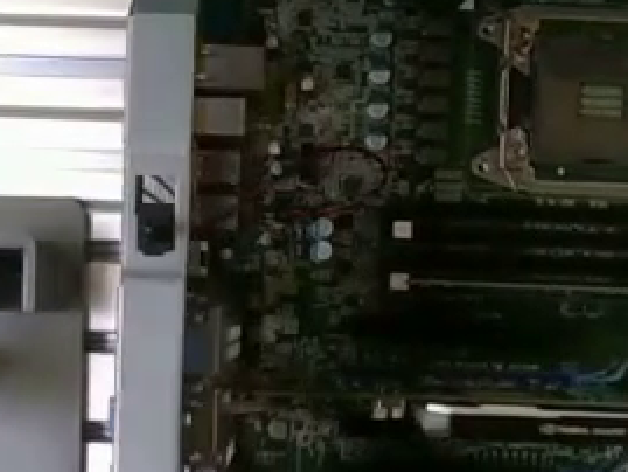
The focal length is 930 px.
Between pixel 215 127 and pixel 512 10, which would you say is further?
pixel 512 10

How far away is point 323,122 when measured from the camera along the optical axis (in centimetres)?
38.6

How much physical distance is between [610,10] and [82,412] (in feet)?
0.91

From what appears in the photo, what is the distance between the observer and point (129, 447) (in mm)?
227

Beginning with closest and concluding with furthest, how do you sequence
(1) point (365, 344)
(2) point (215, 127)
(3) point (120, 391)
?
(3) point (120, 391) → (2) point (215, 127) → (1) point (365, 344)

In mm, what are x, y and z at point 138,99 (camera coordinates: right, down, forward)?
(-44, -33, 234)

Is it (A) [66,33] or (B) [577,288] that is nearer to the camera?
(B) [577,288]

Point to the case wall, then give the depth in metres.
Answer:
(164, 241), 0.231 metres

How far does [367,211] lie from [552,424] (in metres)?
0.12

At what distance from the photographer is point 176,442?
22.8 cm

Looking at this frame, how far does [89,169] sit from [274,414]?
0.13 meters

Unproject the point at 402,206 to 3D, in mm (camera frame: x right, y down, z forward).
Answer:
(36, -11, 382)

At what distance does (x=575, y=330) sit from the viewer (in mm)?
382

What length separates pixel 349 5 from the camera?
1.280 ft

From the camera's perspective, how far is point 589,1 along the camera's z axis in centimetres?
39.2

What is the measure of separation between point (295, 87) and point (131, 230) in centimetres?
16.8

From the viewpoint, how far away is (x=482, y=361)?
0.38 meters

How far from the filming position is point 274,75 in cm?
38.6
